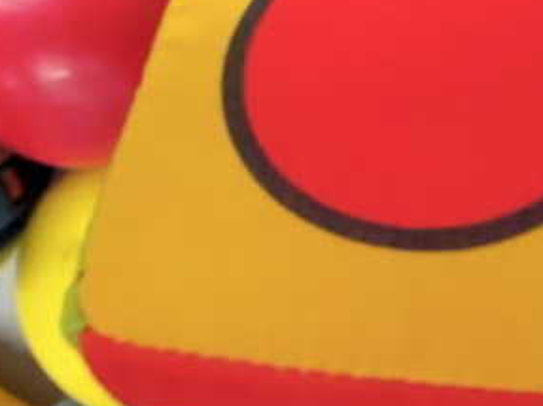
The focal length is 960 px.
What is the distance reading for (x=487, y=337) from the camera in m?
0.095

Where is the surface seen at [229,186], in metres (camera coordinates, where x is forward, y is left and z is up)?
(0.111, 0.005, 0.002)

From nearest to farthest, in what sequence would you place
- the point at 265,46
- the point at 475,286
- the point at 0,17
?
1. the point at 475,286
2. the point at 265,46
3. the point at 0,17

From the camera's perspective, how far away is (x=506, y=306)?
0.096 metres

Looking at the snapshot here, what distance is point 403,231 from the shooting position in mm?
103

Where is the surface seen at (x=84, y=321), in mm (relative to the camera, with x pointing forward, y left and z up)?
(110, 20, -13)

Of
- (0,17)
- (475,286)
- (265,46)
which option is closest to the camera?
(475,286)

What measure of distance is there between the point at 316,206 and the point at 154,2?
0.064 m

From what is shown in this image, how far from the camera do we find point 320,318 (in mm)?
101

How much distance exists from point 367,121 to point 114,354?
1.51 inches

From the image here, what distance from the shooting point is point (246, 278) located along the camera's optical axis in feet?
0.346

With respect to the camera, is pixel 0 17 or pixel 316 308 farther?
pixel 0 17

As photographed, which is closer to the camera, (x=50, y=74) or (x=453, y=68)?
(x=453, y=68)

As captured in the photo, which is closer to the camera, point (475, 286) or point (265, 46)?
point (475, 286)

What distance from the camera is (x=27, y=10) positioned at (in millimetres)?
155

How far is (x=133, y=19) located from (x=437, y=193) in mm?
72

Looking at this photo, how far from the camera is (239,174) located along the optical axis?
0.112 meters

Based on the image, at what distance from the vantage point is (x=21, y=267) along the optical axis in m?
0.196

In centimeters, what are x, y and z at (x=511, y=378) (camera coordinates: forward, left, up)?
(9.3, -2.4, -1.8)

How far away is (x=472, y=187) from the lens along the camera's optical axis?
10.3 centimetres

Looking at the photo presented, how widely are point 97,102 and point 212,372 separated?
72 mm
